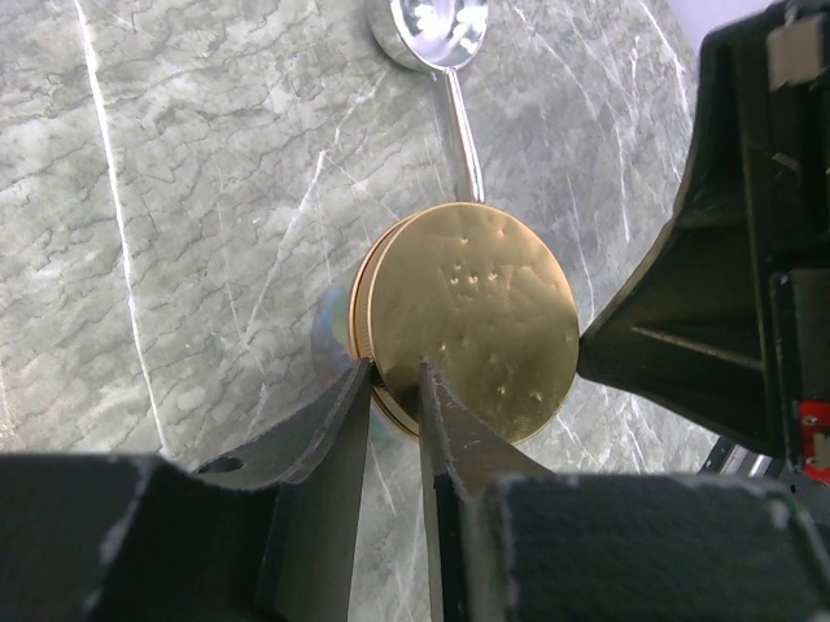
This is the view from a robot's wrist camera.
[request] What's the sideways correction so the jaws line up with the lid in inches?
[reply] right 1.0 in
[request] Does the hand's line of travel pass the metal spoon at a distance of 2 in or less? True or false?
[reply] true
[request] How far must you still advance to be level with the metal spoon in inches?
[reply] 7.3 in
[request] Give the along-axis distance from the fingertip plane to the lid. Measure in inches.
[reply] 1.0 in
